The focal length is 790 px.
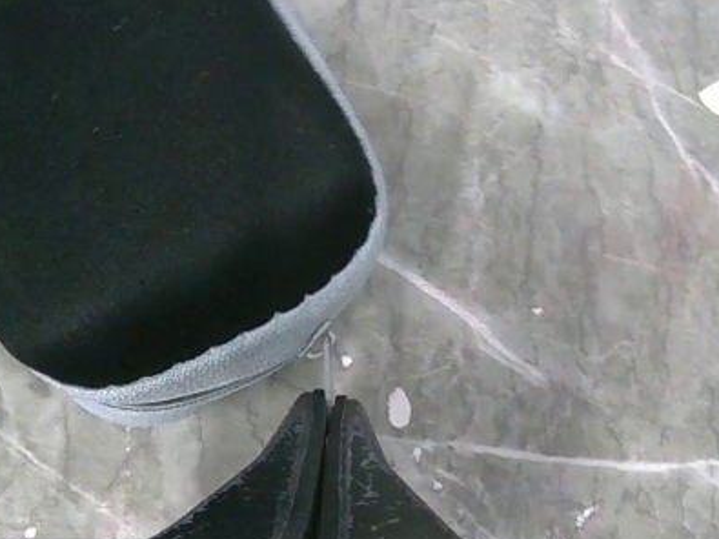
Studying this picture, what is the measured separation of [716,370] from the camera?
17.5 centimetres

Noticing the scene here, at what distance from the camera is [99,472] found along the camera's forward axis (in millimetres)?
165

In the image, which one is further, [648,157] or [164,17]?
[648,157]

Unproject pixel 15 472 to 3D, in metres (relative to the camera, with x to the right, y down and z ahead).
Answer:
(-0.073, 0.043, 0.164)

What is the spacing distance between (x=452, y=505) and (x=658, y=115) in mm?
103

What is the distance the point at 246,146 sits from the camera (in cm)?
12.7

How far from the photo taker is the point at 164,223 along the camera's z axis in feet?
0.407

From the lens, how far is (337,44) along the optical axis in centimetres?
18.8

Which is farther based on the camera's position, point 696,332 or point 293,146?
point 696,332

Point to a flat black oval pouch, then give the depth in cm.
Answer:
(90,135), 12.7 cm

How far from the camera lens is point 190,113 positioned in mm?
128

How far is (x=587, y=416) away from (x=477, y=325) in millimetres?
31

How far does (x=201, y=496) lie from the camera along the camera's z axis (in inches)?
6.48

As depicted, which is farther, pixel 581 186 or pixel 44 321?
pixel 581 186

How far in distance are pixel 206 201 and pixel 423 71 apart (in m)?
0.082

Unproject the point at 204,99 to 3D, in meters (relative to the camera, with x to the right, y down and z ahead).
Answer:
(-0.025, -0.027, 0.129)

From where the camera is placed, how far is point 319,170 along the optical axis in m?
0.128
